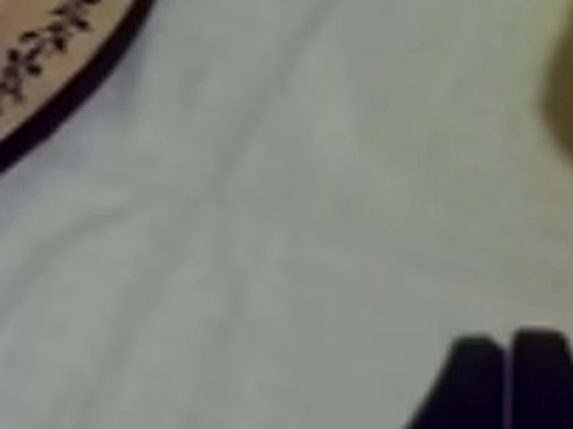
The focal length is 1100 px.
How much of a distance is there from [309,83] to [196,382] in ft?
0.38

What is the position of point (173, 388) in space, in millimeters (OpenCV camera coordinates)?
(-31, 47, 294)

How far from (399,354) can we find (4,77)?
15.6 centimetres

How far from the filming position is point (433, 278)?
1.028 ft

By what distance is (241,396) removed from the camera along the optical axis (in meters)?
0.29

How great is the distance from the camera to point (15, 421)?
0.29 metres

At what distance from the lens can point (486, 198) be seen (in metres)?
0.33

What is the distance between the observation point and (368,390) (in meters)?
0.29

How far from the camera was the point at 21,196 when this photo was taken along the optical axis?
335mm

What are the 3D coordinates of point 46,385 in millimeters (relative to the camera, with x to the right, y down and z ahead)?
(-67, 47, 294)

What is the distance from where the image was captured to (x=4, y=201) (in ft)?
1.09

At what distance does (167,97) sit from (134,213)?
48 millimetres

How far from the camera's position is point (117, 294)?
1.024 feet

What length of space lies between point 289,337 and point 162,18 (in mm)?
137

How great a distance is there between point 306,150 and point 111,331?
0.09 m

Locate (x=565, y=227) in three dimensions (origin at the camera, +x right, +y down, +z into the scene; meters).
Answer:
(0.084, 0.004, 0.323)

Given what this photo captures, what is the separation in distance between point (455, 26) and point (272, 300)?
0.13 m

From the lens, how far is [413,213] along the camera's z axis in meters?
0.33
